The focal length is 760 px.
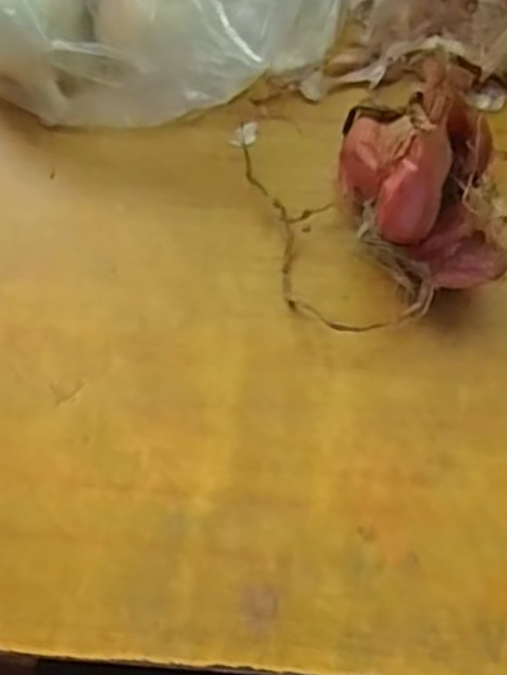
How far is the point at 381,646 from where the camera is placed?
0.27 m

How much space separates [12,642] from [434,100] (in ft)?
0.80

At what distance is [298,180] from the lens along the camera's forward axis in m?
0.33

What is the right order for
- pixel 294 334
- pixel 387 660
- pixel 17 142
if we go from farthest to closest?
pixel 17 142
pixel 294 334
pixel 387 660

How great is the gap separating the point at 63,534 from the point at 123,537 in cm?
2.3

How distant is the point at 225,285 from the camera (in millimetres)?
318

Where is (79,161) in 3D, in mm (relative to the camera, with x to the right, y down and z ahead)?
(-76, -78, 341)

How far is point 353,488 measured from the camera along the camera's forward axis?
29.0 centimetres

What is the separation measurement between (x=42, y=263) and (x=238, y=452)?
0.379 feet

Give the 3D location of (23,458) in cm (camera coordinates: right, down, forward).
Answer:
(-8.9, 4.7, 30.0)

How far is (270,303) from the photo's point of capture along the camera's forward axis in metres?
0.32

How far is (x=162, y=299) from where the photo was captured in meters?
0.32

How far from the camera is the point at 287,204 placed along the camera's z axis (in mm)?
330

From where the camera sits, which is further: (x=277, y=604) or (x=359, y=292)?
(x=359, y=292)

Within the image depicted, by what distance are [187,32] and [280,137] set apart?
0.07 m

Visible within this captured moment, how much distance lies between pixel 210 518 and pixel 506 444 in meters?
0.12

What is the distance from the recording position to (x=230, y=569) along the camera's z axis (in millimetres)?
283

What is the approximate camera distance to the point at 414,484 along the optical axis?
29.0cm

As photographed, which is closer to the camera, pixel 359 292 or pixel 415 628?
pixel 415 628

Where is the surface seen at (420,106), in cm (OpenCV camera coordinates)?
(5.7, -7.8, 25.4)

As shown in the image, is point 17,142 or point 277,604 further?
point 17,142

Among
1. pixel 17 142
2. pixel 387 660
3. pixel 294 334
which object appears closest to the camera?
pixel 387 660

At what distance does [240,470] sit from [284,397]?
3.3cm
